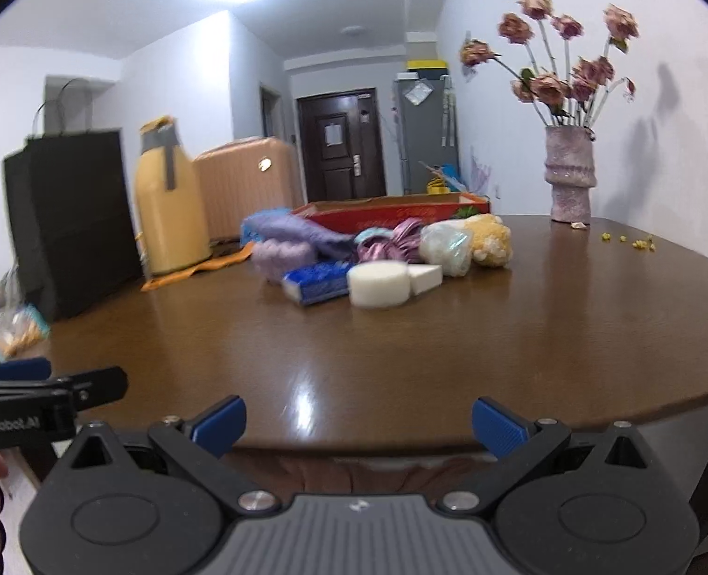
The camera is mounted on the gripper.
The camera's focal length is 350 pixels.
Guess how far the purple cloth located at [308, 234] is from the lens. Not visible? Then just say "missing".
39.2 cm
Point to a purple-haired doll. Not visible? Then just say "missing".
missing
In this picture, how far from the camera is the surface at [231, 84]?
263.0 cm
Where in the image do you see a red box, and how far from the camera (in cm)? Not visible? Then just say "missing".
[391, 213], 49.5 cm
